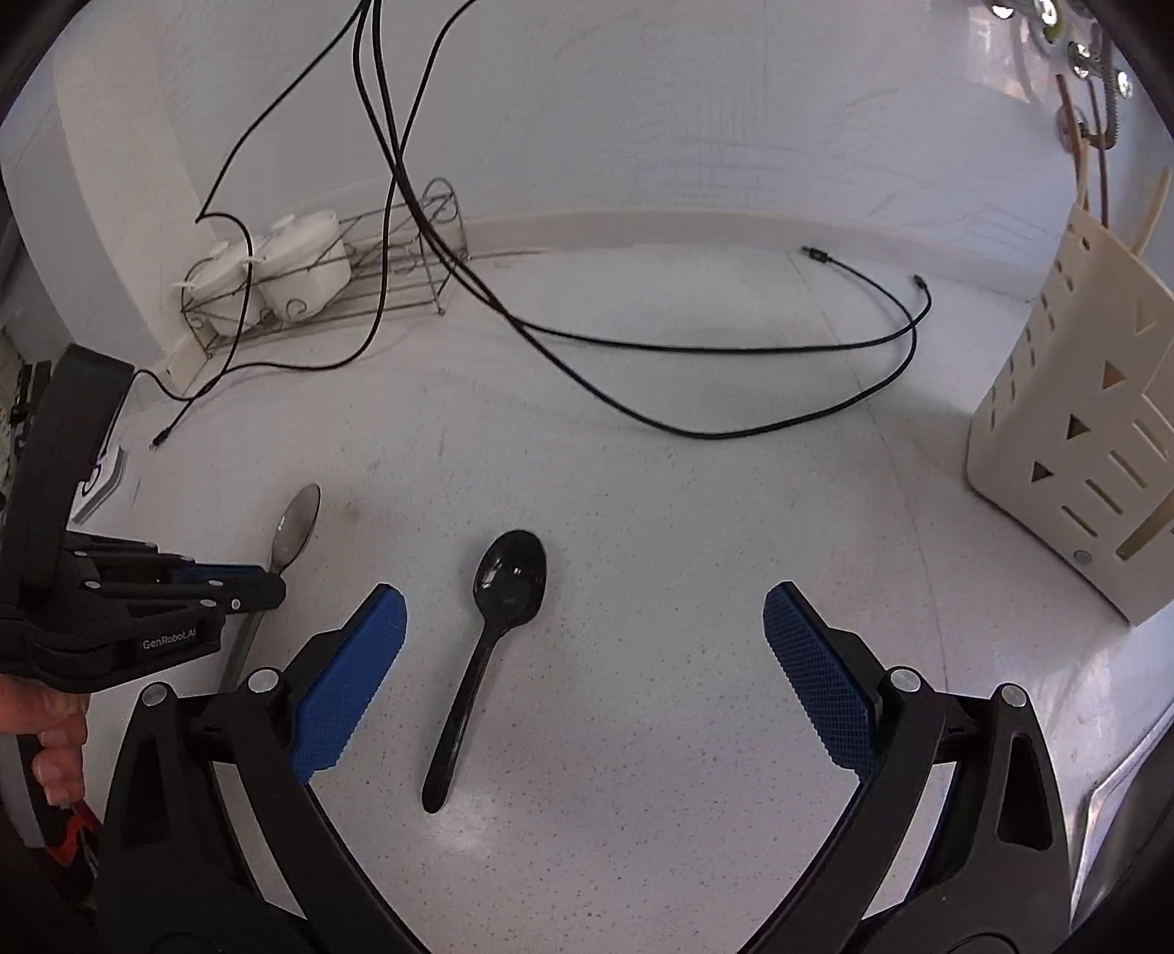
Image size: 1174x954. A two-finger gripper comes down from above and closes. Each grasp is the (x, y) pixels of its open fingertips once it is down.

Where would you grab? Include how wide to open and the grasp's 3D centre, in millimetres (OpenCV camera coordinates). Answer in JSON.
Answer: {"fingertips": [[446, 661], [515, 679]], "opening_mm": 31, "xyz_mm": [-42, 84, 166]}

